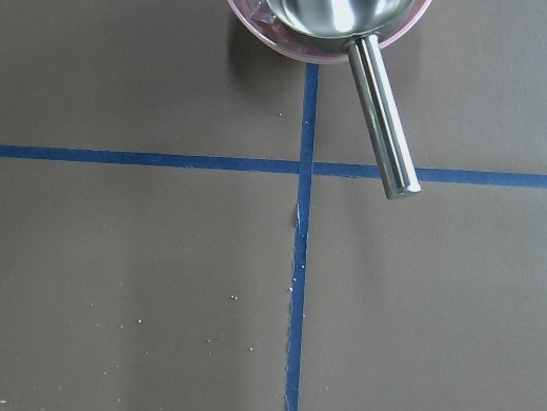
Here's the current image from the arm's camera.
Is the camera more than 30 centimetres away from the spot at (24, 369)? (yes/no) Yes
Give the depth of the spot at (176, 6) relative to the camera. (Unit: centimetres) It's roughly 38.4 centimetres from the lens.
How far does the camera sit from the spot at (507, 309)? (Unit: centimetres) Somewhere near 37.3 centimetres.
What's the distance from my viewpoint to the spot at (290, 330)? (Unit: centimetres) 38.0 centimetres from the camera.
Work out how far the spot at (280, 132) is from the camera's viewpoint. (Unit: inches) 15.0 inches, roughly.
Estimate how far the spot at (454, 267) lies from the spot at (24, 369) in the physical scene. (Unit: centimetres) approx 34.8 centimetres
